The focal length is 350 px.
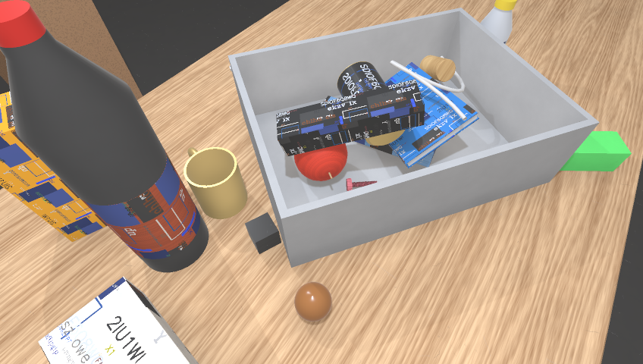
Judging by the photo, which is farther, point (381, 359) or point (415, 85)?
point (415, 85)

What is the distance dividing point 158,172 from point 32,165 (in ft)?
0.515

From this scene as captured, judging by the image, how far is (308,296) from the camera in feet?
1.240

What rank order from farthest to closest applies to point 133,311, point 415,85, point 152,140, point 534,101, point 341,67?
point 341,67 > point 534,101 > point 415,85 > point 133,311 > point 152,140

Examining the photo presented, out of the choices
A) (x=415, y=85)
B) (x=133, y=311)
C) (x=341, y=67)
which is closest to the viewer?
(x=133, y=311)

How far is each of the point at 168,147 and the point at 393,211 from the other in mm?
382

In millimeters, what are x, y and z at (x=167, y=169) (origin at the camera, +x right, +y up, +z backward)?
(-154, 13, -350)

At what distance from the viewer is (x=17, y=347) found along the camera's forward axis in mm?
391

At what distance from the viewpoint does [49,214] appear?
0.423m

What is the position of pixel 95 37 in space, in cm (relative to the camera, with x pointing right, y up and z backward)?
(-83.9, 53.7, -129.6)

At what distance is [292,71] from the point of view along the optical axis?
568 mm

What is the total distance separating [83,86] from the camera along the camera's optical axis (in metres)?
0.254

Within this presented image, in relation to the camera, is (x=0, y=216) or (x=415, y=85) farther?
(x=0, y=216)

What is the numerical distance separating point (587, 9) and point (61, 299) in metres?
1.157

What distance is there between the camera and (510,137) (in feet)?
1.824

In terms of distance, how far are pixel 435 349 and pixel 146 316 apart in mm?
308

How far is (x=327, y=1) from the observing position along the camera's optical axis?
0.862m

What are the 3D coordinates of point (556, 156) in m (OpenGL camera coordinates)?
(0.307, 0.033, -0.456)

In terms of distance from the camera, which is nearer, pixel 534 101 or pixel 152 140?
pixel 152 140

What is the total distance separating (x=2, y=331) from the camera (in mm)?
402

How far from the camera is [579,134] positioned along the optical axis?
43.0 centimetres

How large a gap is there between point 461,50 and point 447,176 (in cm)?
32.5

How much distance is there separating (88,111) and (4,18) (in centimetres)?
6.8
